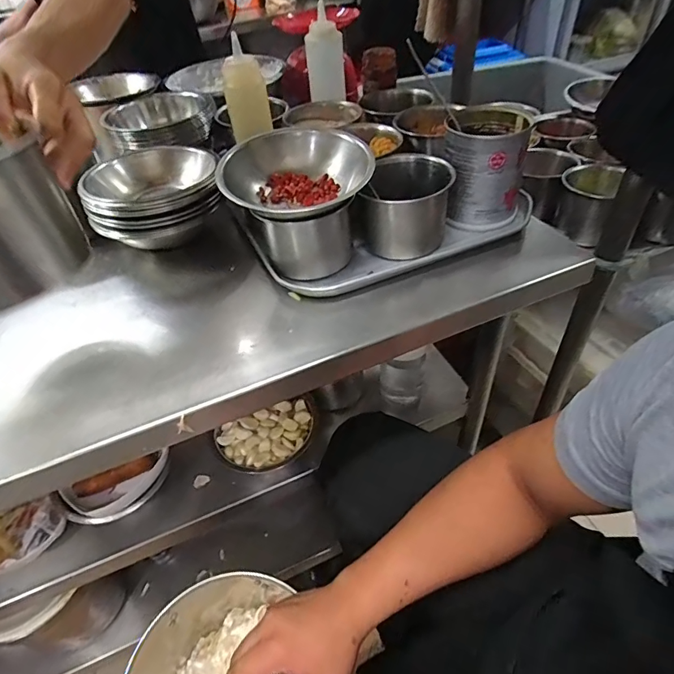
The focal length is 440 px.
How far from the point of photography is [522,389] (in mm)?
1054

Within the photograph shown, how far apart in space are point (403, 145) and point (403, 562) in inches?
20.21

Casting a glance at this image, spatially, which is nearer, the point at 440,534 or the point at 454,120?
the point at 440,534

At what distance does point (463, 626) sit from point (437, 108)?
2.154ft

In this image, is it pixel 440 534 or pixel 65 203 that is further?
pixel 440 534

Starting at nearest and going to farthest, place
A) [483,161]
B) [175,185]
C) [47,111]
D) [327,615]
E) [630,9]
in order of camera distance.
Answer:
[47,111] < [327,615] < [483,161] < [175,185] < [630,9]

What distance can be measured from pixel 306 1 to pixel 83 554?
2.203 m

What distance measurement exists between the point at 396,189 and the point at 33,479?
0.499 metres

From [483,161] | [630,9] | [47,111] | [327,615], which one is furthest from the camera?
[630,9]

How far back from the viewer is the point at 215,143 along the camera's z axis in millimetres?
758

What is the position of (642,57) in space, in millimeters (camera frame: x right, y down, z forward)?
(312, -286, 451)

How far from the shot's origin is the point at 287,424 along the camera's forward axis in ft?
2.295

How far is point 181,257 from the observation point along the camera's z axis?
2.032 ft

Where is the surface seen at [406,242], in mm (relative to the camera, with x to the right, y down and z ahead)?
(85, -115, 535)

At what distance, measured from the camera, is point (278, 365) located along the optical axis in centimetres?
44.0

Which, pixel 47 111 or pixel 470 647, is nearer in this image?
pixel 47 111

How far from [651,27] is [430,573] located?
2.345 metres

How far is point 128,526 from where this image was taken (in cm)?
69.0

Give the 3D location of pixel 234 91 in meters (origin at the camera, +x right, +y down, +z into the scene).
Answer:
(-0.136, -0.327, 0.588)

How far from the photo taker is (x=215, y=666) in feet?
2.016

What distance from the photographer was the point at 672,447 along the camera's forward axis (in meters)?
0.257

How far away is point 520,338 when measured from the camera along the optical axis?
930 mm

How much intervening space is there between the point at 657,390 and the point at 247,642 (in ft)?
1.386
